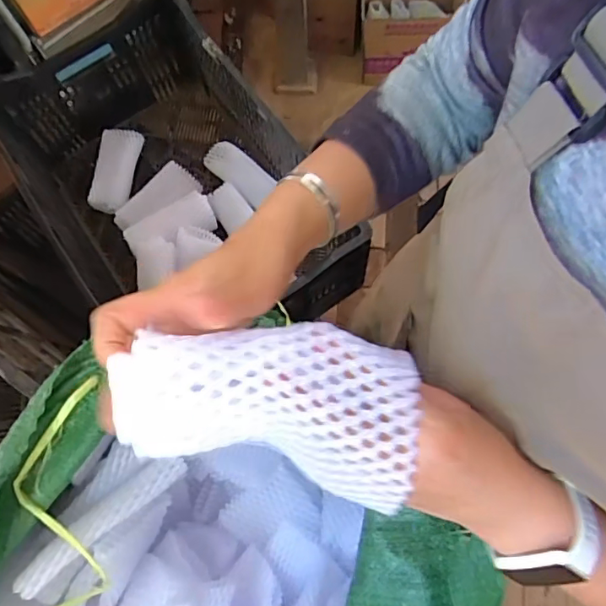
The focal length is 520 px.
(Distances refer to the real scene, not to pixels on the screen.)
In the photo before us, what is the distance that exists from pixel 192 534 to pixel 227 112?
79.2cm

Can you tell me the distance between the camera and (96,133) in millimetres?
1056

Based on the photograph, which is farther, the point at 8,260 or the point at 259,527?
the point at 8,260

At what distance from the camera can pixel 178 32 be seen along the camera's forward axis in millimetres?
1007

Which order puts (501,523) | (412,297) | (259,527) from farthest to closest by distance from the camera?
(259,527) → (412,297) → (501,523)

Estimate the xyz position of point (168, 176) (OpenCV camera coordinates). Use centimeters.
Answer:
(-25.6, -24.0, 99.1)

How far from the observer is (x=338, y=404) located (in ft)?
0.823

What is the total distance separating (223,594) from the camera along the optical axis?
0.464m

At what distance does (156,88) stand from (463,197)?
3.124ft

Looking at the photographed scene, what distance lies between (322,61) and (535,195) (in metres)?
1.599

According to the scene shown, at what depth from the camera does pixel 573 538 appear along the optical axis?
0.883 ft

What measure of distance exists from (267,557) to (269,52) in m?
1.483

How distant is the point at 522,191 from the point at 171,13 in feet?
3.046

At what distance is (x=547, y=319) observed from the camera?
0.232 m

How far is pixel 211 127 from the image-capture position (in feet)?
3.562

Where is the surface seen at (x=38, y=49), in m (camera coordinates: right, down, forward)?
(-0.711, -0.682, 1.403)

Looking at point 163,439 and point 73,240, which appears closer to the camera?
point 163,439

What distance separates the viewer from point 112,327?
266mm

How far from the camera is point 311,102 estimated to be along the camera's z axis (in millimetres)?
1582

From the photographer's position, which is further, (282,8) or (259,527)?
(282,8)

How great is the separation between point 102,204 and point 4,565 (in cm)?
72.6

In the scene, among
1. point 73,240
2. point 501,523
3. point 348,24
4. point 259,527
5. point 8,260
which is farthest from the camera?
point 348,24

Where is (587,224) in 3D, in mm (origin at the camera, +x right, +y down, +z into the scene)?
(121, -34, 223)
